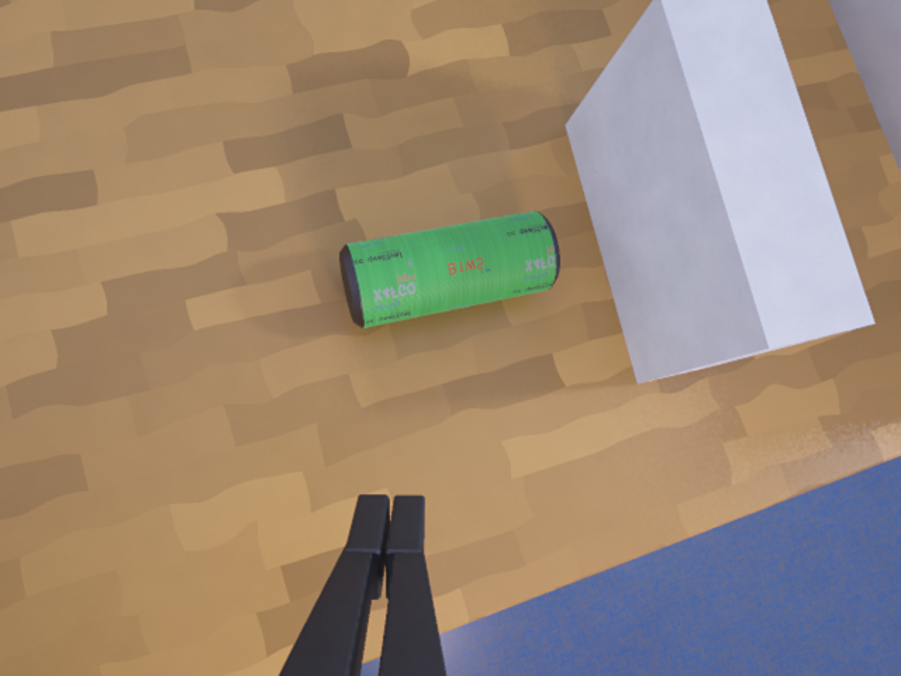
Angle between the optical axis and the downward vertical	15 deg
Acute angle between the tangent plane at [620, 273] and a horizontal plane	90 deg
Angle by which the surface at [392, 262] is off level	7 deg
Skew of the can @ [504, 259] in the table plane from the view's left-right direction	14 deg
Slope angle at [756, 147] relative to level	0 deg
